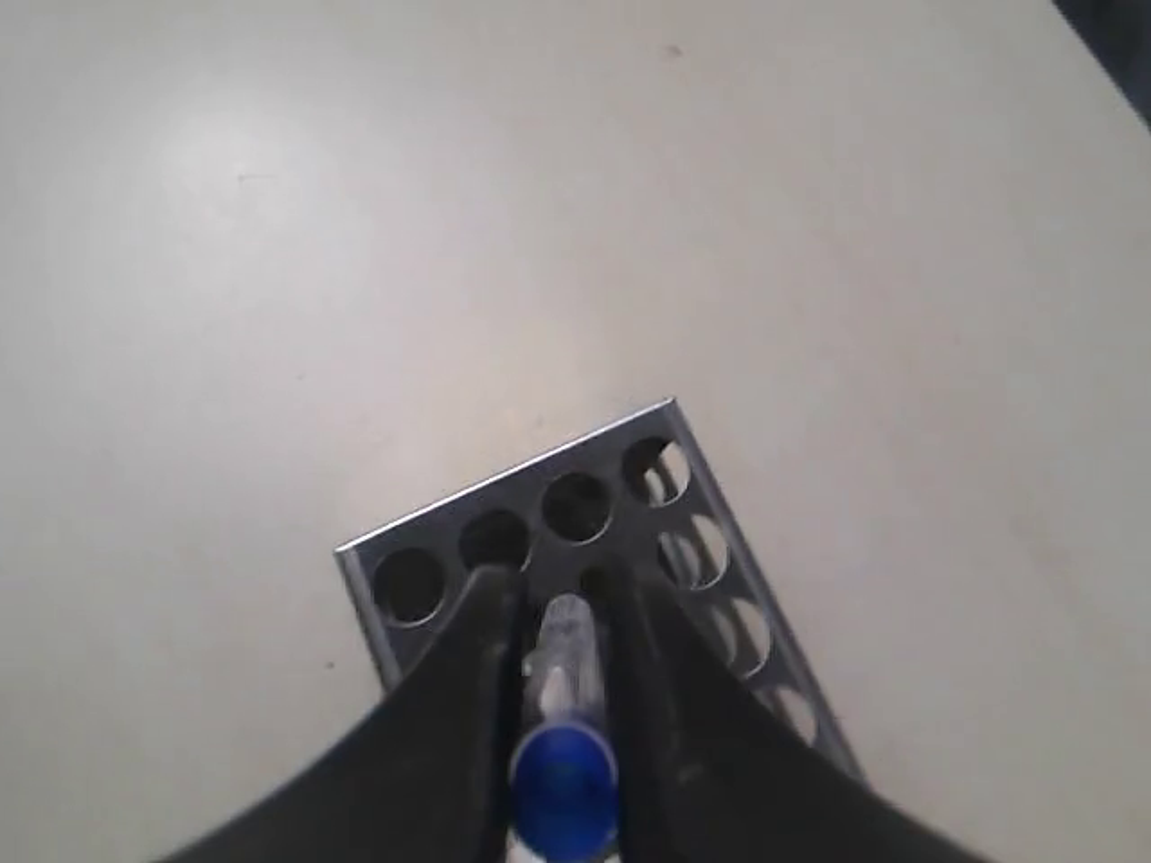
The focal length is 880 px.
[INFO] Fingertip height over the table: 217 mm
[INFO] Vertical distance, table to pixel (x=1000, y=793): 0 mm
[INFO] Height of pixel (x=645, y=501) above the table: 80 mm
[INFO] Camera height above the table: 341 mm
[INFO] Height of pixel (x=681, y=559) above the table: 82 mm
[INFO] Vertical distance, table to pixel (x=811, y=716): 83 mm
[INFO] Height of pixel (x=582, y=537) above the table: 83 mm
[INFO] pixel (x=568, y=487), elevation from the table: 84 mm
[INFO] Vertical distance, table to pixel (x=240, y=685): 0 mm
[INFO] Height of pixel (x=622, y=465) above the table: 85 mm
